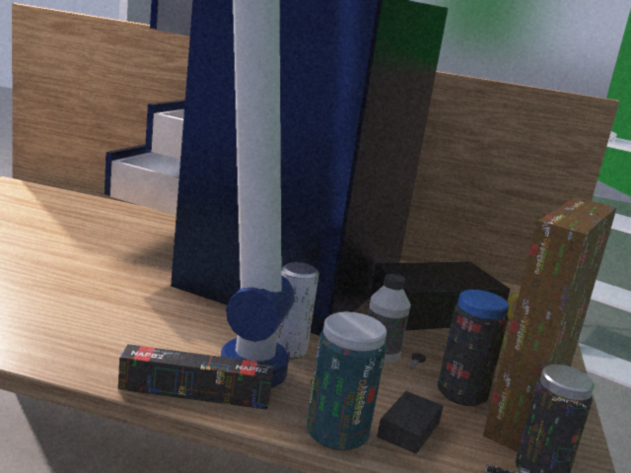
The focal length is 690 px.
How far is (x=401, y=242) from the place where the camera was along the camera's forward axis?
1.384 meters

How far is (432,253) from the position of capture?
1.510m

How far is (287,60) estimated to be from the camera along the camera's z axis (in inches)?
39.42

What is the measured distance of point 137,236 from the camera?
1397 mm

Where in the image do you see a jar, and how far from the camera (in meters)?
(473, 347), 0.922 meters

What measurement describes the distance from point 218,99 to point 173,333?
1.188ft

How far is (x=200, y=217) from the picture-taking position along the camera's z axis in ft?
3.709

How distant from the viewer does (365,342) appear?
0.774 m

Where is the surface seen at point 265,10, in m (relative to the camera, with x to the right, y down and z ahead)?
(-0.057, -0.258, 0.793)

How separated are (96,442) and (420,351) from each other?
101.2 centimetres

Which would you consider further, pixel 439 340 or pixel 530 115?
pixel 530 115

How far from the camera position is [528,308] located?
82.4cm

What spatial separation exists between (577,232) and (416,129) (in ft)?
1.760

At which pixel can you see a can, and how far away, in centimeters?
(300, 309), 98.2 centimeters

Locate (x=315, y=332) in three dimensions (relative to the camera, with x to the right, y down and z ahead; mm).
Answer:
(1, 151, 1094)

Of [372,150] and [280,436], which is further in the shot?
[372,150]

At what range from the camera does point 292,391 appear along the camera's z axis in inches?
36.59

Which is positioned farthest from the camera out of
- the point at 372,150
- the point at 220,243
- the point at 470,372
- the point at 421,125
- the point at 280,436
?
the point at 421,125

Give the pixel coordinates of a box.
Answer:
(548, 309)

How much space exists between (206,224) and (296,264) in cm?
20.6
